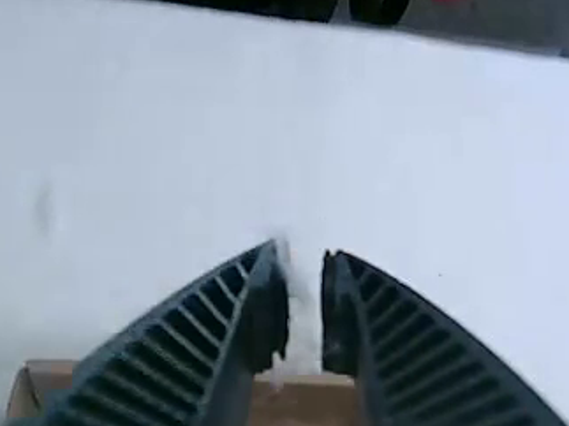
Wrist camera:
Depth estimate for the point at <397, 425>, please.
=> 3.6 inches
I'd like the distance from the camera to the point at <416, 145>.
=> 14.7 inches
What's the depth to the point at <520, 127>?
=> 15.2 inches
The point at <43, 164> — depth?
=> 13.6 inches
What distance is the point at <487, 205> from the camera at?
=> 14.6 inches
